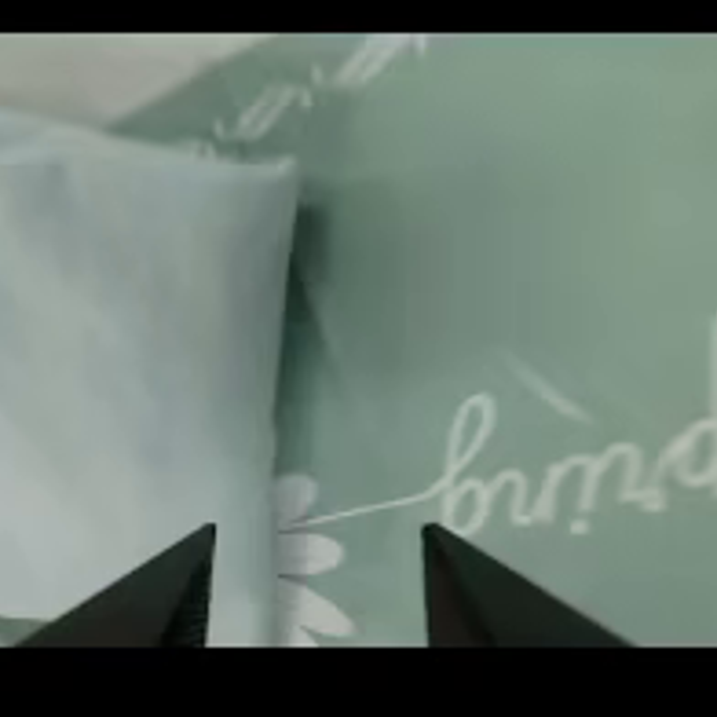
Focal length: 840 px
the spot at pixel (426, 316) further from lens than the spot at pixel (700, 342)
Return a boolean. True
In the actual world, the spot at pixel (9, 448) is how far from the spot at pixel (309, 122) (millimeters)? Digits only. 156
What is the distance between the camera and the spot at pixel (568, 356) (millimeters)? Digits only. 216
Which is closer: the spot at pixel (9, 448), the spot at pixel (309, 122)? spot at pixel (309, 122)
How far apart are the spot at pixel (568, 356) and the spot at pixel (133, 159) in real space, point to point (millimeters)? Digits only. 137
the depth at the spot at pixel (279, 481) (millimeters)? Digits only. 269
